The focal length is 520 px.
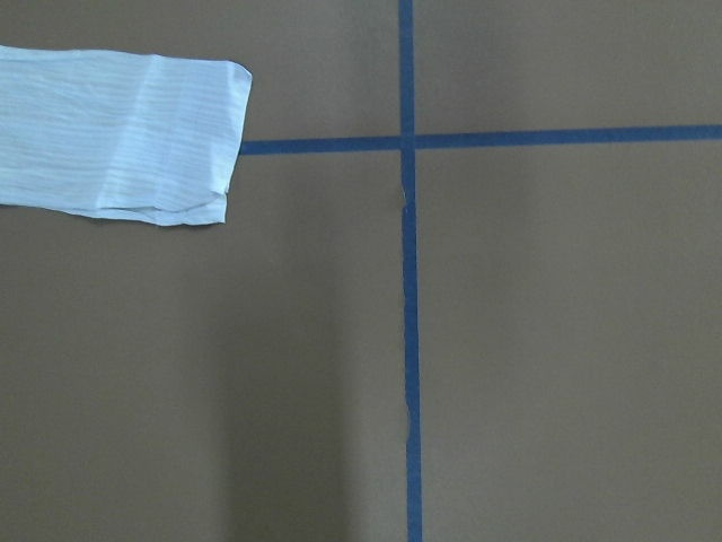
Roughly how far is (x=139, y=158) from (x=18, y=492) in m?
0.256

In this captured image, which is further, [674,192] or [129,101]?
[129,101]

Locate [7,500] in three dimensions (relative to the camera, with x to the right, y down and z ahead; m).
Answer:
(-0.256, 0.167, 0.374)

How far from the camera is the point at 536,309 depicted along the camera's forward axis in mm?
357

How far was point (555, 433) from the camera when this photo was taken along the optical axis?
352mm

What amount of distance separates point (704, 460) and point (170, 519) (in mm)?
366

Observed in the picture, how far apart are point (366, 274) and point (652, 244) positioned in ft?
0.643

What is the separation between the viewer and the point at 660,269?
1.157 feet

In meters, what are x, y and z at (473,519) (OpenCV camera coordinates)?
(0.075, 0.169, 0.352)

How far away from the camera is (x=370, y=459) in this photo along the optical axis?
1.178 ft

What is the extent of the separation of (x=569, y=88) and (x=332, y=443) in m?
0.296

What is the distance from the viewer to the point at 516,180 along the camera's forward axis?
362mm

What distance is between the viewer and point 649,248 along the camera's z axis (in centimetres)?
35.4

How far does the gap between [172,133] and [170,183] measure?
0.037 metres

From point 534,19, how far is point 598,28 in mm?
45

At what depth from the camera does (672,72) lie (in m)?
0.358

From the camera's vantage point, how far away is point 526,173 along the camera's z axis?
0.361m

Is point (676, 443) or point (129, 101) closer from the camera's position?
point (676, 443)

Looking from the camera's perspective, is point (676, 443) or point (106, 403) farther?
point (106, 403)

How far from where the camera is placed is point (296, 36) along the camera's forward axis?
37.7cm

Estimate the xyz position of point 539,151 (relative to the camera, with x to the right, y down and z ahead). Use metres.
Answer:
(0.123, -0.081, 0.361)
